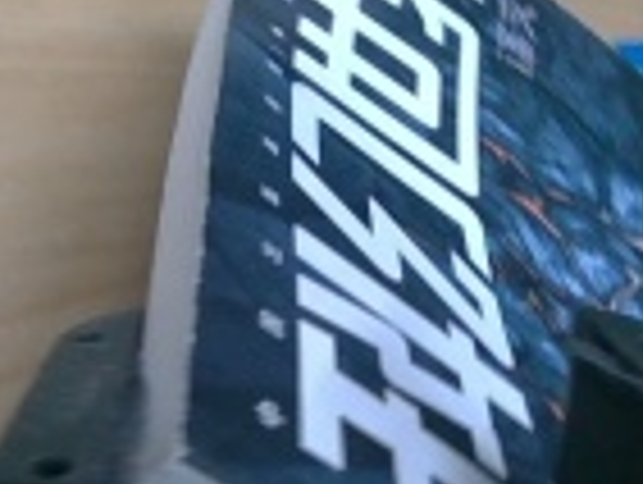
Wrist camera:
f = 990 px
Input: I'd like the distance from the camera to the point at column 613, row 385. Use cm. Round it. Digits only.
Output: 9
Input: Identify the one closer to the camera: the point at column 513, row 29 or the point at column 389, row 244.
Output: point at column 389, row 244
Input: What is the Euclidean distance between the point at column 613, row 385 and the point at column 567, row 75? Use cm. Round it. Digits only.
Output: 15
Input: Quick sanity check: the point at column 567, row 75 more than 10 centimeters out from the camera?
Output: yes
